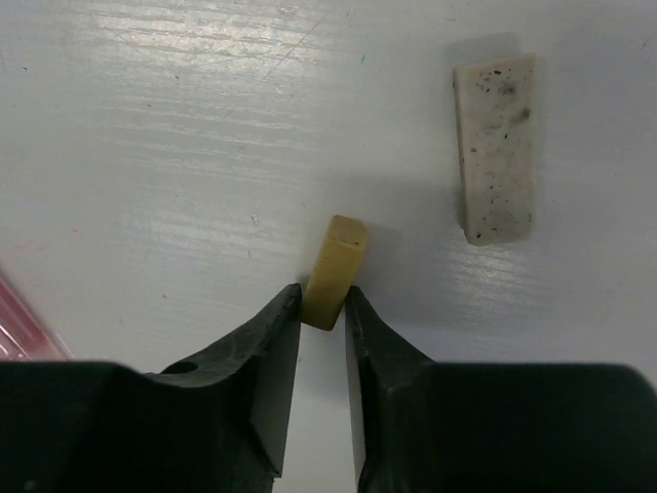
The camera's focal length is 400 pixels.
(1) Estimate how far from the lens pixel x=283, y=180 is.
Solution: 13.6 cm.
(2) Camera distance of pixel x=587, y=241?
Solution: That's 13.4 cm.
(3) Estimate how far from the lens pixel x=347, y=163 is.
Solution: That's 13.1 cm.
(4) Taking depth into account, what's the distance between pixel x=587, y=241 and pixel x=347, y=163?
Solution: Just about 8.5 cm.
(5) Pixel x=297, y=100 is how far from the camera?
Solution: 12.5 cm from the camera.
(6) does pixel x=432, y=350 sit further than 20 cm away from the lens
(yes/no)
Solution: No
